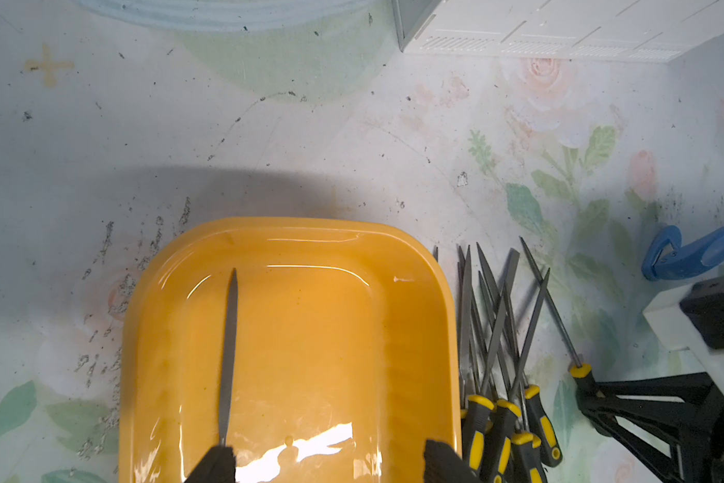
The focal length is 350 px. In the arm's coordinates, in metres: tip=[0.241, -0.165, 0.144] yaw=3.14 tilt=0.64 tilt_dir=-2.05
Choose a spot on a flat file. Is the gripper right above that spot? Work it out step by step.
Flat file: pixel (229, 350)
Spot straight below the gripper: (259, 357)
Offset right in the image ≈ -0.019 m
Offset up in the image ≈ 0.005 m
Image right, in the arm's axes = (cos(yaw), sin(yaw)) = (cos(3.14), sin(3.14)) = (-1.000, 0.002)
Image up, in the arm's axes = (-sin(yaw), cos(yaw)) = (-0.002, -1.000)
Move = offset right × image right + offset up × image up = -0.019 × (-1.000, 0.002) + 0.005 × (-0.002, -1.000) = (0.019, -0.005) m
New position = tip + move = (0.241, -0.165) + (0.019, -0.005) = (0.260, -0.170) m
Distance to move = √(0.019² + (-0.005)²) = 0.01965 m
Lined up (within 0.02 m)? 0.01965 < 0.02, so yes
